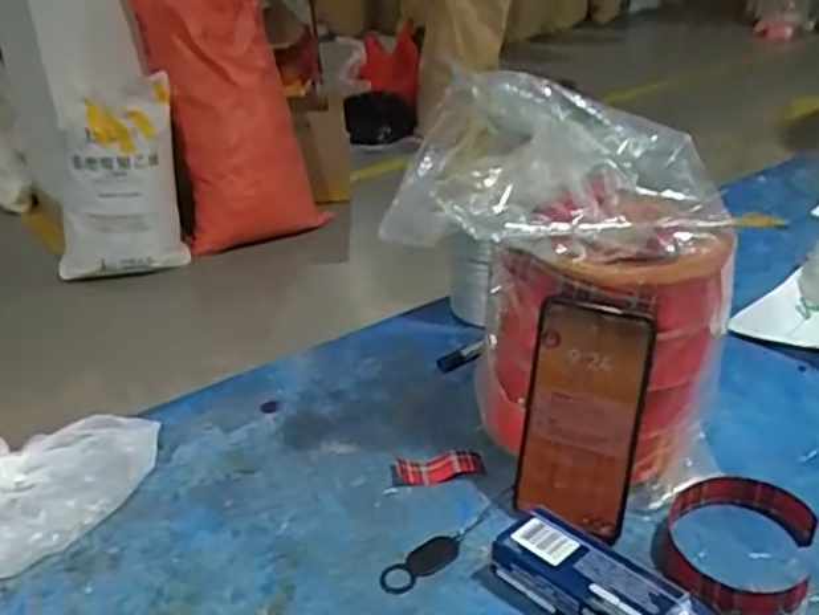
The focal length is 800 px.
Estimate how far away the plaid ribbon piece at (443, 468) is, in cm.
61.9
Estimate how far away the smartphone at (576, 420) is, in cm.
54.4
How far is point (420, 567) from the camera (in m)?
0.544
